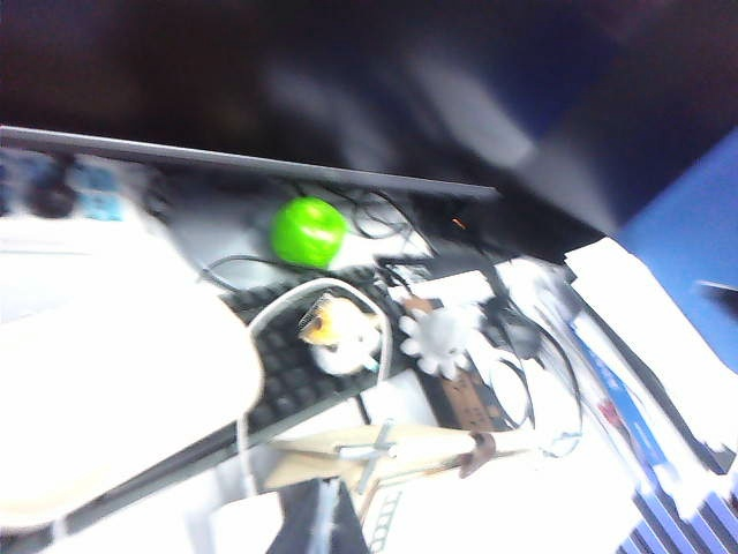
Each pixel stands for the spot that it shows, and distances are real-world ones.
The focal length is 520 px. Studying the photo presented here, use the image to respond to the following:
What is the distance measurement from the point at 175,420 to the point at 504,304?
0.520 meters

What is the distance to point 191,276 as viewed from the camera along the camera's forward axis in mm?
524

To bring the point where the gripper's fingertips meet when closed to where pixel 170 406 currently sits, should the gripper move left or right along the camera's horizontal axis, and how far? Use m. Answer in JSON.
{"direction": "left", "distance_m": 0.134}

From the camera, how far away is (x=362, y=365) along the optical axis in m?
0.528

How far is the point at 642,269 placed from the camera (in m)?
0.934

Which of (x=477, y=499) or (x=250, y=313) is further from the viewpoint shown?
(x=250, y=313)

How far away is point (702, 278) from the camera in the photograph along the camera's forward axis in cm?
89.0

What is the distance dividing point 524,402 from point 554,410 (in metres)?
0.060

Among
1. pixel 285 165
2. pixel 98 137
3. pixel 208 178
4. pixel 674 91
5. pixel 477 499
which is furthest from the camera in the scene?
pixel 674 91

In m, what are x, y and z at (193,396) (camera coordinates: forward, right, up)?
(0.380, -0.134, -0.085)

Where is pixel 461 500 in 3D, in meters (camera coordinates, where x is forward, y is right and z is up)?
(0.407, 0.064, -0.172)

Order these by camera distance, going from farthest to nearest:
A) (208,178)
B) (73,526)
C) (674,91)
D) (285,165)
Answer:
(674,91)
(208,178)
(285,165)
(73,526)

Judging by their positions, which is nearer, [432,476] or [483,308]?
[432,476]

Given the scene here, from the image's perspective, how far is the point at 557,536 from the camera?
23.03 inches

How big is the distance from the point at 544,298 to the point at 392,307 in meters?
0.357

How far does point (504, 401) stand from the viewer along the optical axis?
0.677 m

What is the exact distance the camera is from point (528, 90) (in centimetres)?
57.3

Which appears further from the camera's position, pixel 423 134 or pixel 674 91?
pixel 674 91

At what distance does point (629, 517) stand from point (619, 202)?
0.486 meters

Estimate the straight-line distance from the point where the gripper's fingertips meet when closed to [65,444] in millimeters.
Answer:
293

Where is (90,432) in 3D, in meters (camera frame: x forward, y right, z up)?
(0.321, -0.176, -0.094)

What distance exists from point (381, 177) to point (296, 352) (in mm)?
213

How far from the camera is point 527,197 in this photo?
30.55 inches

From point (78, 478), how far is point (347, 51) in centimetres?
34.7

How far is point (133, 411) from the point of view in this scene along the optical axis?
12.80 inches

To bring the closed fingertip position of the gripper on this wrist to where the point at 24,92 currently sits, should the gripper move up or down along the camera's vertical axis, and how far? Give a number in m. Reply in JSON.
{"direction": "up", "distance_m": 0.151}

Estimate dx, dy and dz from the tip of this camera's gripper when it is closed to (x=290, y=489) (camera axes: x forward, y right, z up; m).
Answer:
(0.296, -0.057, -0.120)
